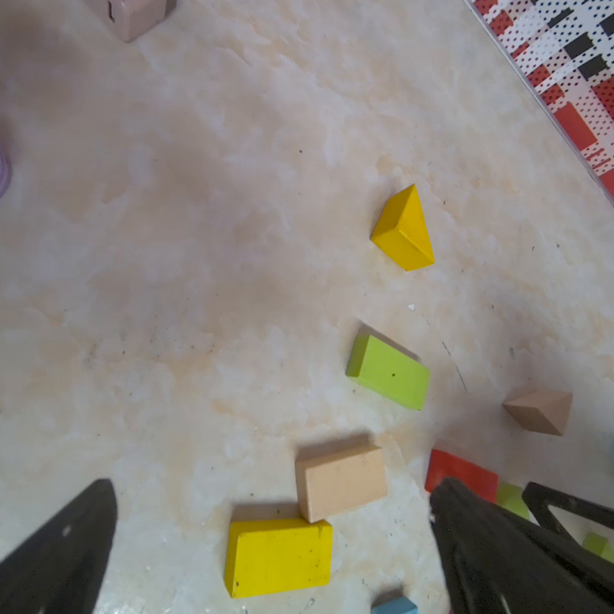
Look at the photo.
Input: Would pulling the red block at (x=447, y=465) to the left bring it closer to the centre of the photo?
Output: yes
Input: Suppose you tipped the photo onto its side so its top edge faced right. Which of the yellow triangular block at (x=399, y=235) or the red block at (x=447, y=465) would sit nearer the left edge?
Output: the red block
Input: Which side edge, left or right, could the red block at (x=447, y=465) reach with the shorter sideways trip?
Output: right
